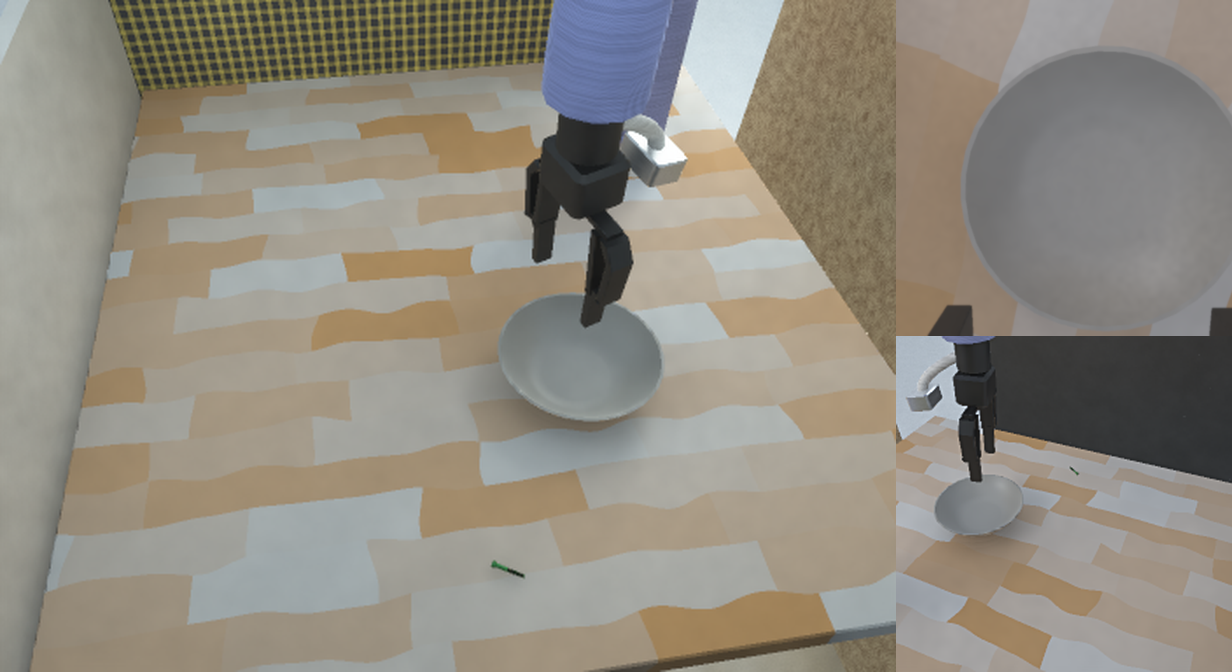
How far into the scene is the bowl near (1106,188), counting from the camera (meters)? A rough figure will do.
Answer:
The camera is 0.24 metres from the bowl near (1106,188).
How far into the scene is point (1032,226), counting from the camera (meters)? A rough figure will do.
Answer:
The camera is 0.24 metres from point (1032,226).
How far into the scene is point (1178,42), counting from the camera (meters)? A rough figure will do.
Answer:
The camera is 0.23 metres from point (1178,42).
